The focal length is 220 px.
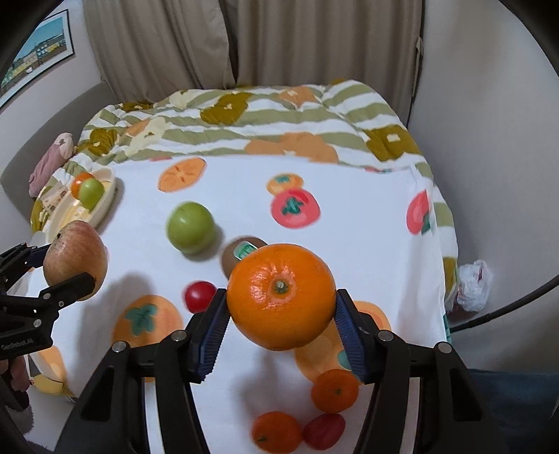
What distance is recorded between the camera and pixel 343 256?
8.34 inches

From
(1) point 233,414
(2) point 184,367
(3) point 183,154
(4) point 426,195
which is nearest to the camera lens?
(2) point 184,367

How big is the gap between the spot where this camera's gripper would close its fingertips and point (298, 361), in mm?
73

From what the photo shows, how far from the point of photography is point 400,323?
16.4 cm

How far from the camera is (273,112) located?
683mm

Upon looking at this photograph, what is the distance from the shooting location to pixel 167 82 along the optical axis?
100.3 centimetres

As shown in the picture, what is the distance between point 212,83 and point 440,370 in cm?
139.0

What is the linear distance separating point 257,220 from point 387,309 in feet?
0.553

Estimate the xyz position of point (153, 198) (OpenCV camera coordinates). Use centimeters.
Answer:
(-19.1, -6.1, 27.9)

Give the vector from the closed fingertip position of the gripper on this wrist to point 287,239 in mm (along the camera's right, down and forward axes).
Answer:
(6, -36, 98)

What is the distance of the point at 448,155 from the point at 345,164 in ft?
1.776

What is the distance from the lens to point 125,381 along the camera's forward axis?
0.044m

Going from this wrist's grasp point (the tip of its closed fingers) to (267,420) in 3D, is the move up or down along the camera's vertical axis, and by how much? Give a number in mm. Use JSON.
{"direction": "down", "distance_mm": 93}

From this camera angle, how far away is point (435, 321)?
11.5 cm

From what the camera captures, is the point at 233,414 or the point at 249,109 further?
the point at 249,109

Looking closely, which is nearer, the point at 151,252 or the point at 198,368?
the point at 198,368

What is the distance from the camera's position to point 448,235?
0.379 meters

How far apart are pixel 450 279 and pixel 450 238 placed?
3.71 inches

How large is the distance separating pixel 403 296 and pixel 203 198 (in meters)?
0.262

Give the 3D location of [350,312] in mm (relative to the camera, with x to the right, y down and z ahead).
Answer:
(32, 33, 89)

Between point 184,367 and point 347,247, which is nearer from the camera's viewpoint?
point 184,367

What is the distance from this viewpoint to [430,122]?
29.05 inches

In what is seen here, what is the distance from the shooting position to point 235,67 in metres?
0.878

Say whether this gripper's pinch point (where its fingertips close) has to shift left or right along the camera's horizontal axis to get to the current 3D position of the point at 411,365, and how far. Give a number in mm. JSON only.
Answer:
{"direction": "right", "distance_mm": 48}

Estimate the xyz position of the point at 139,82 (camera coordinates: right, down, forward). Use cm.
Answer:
(-100.0, -112.0, 96.9)

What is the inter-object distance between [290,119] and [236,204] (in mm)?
562

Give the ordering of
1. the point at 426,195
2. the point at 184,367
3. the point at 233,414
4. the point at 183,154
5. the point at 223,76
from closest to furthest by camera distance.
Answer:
1. the point at 184,367
2. the point at 233,414
3. the point at 426,195
4. the point at 183,154
5. the point at 223,76
